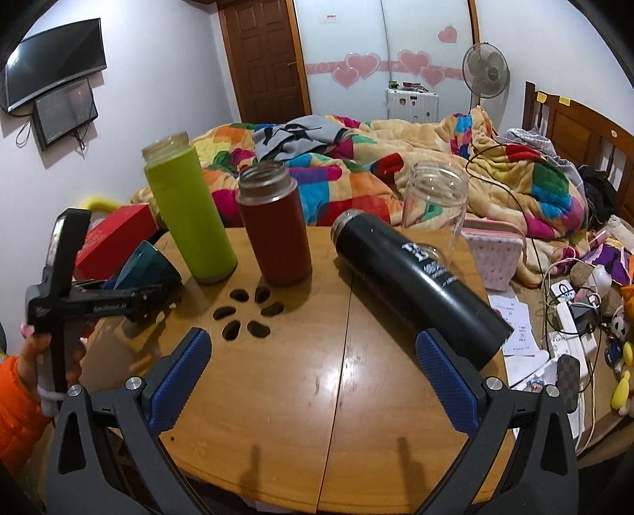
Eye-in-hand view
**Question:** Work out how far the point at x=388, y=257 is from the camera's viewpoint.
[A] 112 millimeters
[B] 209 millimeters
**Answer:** [B]

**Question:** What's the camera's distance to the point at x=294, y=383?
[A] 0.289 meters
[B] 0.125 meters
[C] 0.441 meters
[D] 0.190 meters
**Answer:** [D]

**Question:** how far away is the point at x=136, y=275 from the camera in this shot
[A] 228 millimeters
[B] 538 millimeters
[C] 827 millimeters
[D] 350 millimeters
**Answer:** [A]

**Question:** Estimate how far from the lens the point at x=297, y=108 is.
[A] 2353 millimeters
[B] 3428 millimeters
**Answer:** [A]

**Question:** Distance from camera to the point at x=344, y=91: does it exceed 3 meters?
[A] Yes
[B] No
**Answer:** [B]

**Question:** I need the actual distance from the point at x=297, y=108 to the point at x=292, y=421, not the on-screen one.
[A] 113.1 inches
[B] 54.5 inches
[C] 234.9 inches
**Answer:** [A]

